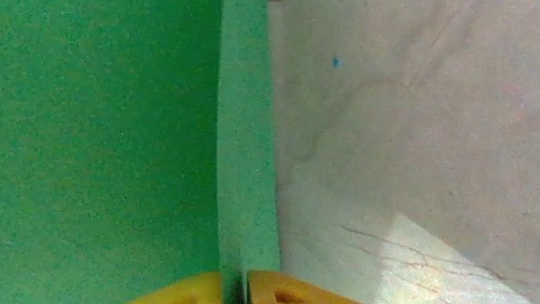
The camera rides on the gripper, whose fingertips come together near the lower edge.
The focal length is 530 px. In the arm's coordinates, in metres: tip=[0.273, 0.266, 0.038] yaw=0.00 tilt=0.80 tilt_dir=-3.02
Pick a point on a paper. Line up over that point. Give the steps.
Paper: pixel (71, 139)
Spot straight below the gripper: (332, 219)
Offset right in the picture ≈ -0.031 m
Offset up in the picture ≈ 0.024 m
Picture right, in the arm's axes = (cos(yaw), sin(yaw)) = (cos(0.00), sin(0.00)) = (1.000, 0.000)
Picture up, in the arm's axes = (-sin(yaw), cos(yaw)) = (0.000, 1.000)
Move = offset right × picture right + offset up × picture up = -0.031 × (1.000, 0.000) + 0.024 × (0.000, 1.000) = (-0.031, 0.024) m
Target = tip + move = (0.273, 0.266) + (-0.031, 0.024) = (0.242, 0.290) m
Length of the move = √((-0.031)² + 0.024²) = 0.039 m
Lined up already (within 0.02 m)? 0.039 ≥ 0.02, so no
